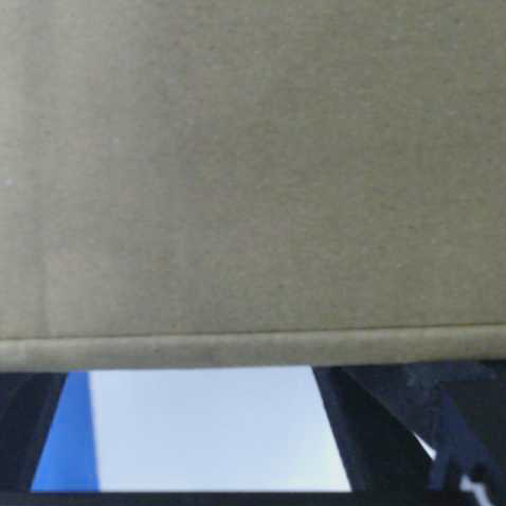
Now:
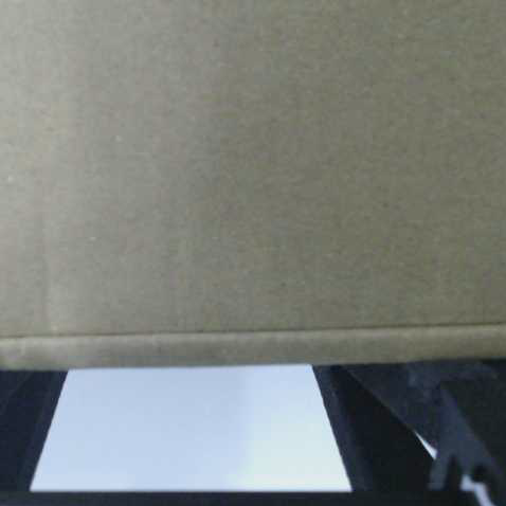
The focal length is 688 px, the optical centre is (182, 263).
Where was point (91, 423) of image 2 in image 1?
[289, 373]
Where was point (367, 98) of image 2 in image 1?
moved
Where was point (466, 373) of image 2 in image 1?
on the gripper
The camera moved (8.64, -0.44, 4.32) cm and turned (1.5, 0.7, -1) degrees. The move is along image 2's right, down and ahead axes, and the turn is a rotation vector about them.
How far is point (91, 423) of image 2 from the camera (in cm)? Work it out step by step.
In image 1: (289, 373)
Lens distortion: small
Without the rotation = (289, 373) rotated by (-1.5, -0.7, 1) degrees = (279, 393)
Parallax in x = 279 - 91 = 188 px
Pixels from centre = 279 - 182 = 97 px
Depth = (focal length * move right - pixels from centre * move ahead) / parallax = (688 * 8.64 - 97 * 4.32) / 188 = (5944.32 - 419.04) / 188 = 5525.28 / 188 = 29.4 cm
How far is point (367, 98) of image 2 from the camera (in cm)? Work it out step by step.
In image 1: it moved, so can't triangulate
Depth ≈ 8.2 cm
